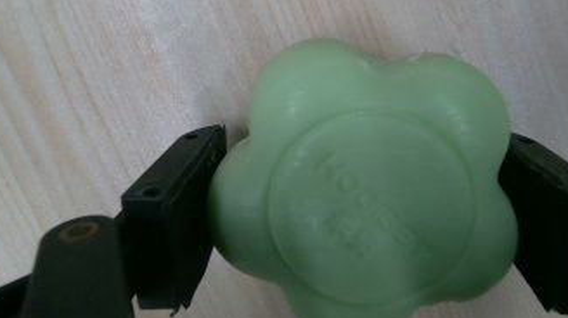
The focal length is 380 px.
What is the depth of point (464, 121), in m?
0.061
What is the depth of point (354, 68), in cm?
6.2
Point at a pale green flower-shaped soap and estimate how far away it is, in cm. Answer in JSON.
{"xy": [362, 213], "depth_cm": 6.1}
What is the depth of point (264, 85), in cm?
6.5
